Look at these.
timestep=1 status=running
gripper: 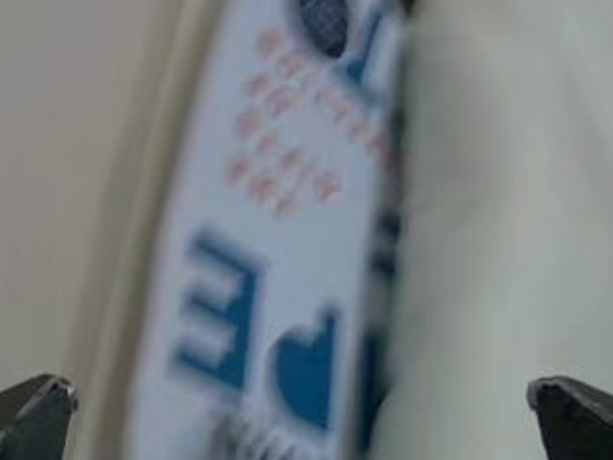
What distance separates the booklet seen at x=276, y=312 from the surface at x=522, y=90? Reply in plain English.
About 5.1 in.
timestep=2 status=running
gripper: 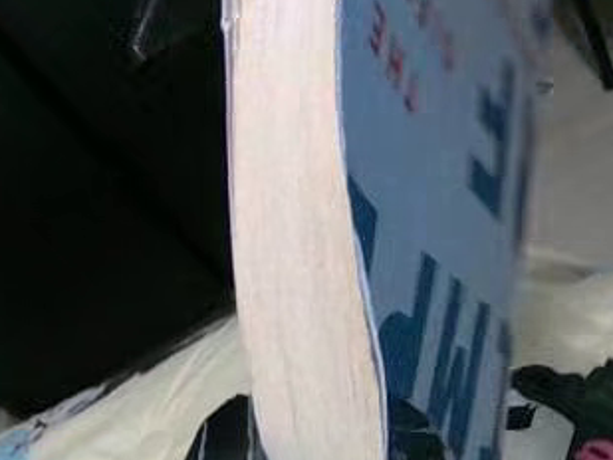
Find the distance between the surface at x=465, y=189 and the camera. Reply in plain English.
I'd estimate 7.1 in.
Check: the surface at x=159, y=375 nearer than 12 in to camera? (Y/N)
N.
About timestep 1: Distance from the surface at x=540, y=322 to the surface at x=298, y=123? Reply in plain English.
Just about 3.8 in.
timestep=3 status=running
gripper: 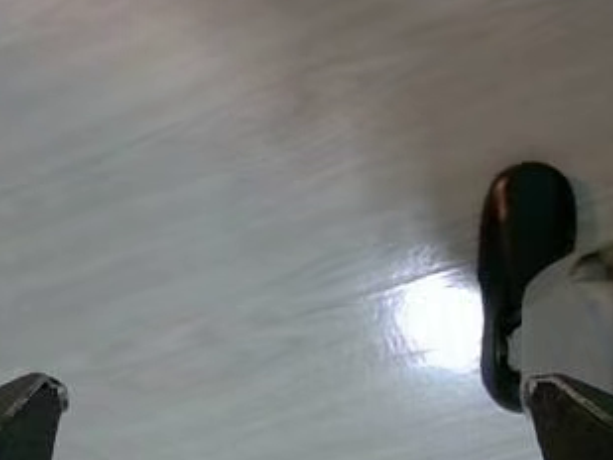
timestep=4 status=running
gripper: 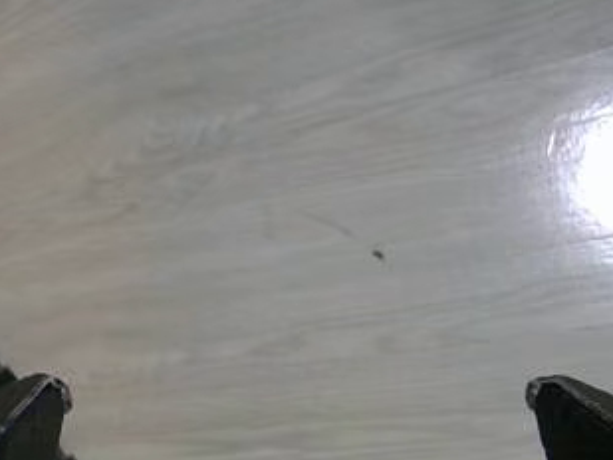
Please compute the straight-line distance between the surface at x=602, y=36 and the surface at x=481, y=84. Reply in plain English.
~2.9 in
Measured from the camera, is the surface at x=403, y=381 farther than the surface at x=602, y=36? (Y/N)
Y.
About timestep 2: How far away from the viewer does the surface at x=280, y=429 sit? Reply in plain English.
The depth is 3.5 in.
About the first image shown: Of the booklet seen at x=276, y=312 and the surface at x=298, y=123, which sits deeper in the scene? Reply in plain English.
The surface at x=298, y=123 is further.
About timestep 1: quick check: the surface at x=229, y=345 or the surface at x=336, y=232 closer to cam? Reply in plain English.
It's the surface at x=229, y=345.
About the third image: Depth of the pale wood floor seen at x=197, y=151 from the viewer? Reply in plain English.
Around 24.7 in.
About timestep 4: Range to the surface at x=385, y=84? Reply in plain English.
Its depth is about 21.7 in.
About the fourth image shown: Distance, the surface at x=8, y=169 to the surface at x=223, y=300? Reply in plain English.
That's roughly 8.4 in.
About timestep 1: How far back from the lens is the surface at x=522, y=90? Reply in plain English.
Estimated at 11.5 in.
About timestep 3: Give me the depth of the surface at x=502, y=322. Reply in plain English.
Its depth is about 23.8 in.
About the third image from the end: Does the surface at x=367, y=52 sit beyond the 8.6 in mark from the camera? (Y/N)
N.
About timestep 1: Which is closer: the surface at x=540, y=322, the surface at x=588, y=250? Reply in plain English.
Pretty sure it's the surface at x=540, y=322.
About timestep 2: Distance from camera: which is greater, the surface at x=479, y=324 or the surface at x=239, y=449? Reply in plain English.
The surface at x=479, y=324 is farther.
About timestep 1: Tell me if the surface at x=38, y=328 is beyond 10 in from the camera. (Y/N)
N.
